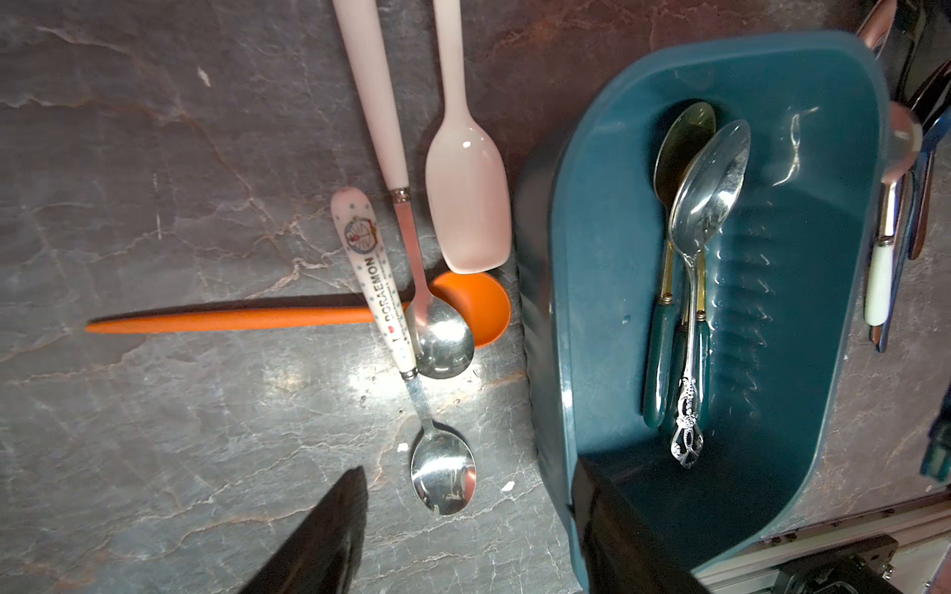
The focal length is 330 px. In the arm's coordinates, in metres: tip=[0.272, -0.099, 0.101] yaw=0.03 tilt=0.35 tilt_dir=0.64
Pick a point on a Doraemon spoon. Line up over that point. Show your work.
Doraemon spoon: pixel (375, 288)
Where the gripper would land: (426, 359)
Offset right in the image: about -0.022 m
Offset up in the image: about 0.040 m
Image right, in the arm's axes = (cos(yaw), sin(yaw)) = (cos(0.03), sin(0.03)) = (1.000, 0.030)
Image up, in the arm's axes = (-sin(yaw), cos(yaw)) = (-0.030, 1.000)
Move = offset right * image right + offset up * image up = -0.022 * (1.000, 0.030) + 0.040 * (-0.030, 1.000) = (-0.023, 0.039) m
New position = tip + move = (0.272, -0.099) + (-0.023, 0.039) = (0.249, -0.060) m
Distance to move = sqrt((-0.023)^2 + 0.039^2) = 0.045 m
Lined up before the move (within 0.02 m)? 0.045 >= 0.02, so no
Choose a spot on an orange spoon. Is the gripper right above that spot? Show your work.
Orange spoon: pixel (258, 318)
Where the gripper would land: (426, 359)
Offset right in the image: about -0.072 m
Offset up in the image: about 0.026 m
Image right, in the arm's axes = (cos(yaw), sin(yaw)) = (cos(0.03), sin(0.03)) = (1.000, 0.030)
Image up, in the arm's axes = (-sin(yaw), cos(yaw)) = (-0.030, 1.000)
Move = offset right * image right + offset up * image up = -0.072 * (1.000, 0.030) + 0.026 * (-0.030, 1.000) = (-0.073, 0.024) m
New position = tip + move = (0.272, -0.099) + (-0.073, 0.024) = (0.199, -0.075) m
Distance to move = sqrt((-0.073)^2 + 0.024^2) = 0.077 m
Lined up (within 0.02 m)? 0.077 >= 0.02, so no
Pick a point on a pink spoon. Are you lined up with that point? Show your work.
Pink spoon: pixel (465, 205)
Where the gripper would land: (426, 359)
Offset right in the image: about 0.019 m
Offset up in the image: about 0.070 m
Image right, in the arm's axes = (cos(yaw), sin(yaw)) = (cos(0.03), sin(0.03)) = (1.000, 0.030)
Image up, in the arm's axes = (-sin(yaw), cos(yaw)) = (-0.030, 1.000)
Move = offset right * image right + offset up * image up = 0.019 * (1.000, 0.030) + 0.070 * (-0.030, 1.000) = (0.017, 0.071) m
New position = tip + move = (0.272, -0.099) + (0.017, 0.071) = (0.289, -0.028) m
Distance to move = sqrt(0.017^2 + 0.071^2) = 0.073 m
Lined up (within 0.02 m)? 0.073 >= 0.02, so no
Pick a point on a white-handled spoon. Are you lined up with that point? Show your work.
White-handled spoon: pixel (370, 93)
Where the gripper would land: (426, 359)
Offset right in the image: about -0.019 m
Offset up in the image: about 0.112 m
Image right, in the arm's axes = (cos(yaw), sin(yaw)) = (cos(0.03), sin(0.03)) = (1.000, 0.030)
Image up, in the arm's axes = (-sin(yaw), cos(yaw)) = (-0.030, 1.000)
Move = offset right * image right + offset up * image up = -0.019 * (1.000, 0.030) + 0.112 * (-0.030, 1.000) = (-0.022, 0.111) m
New position = tip + move = (0.272, -0.099) + (-0.022, 0.111) = (0.250, 0.012) m
Distance to move = sqrt((-0.022)^2 + 0.111^2) = 0.113 m
Lined up (within 0.02 m)? 0.113 >= 0.02, so no
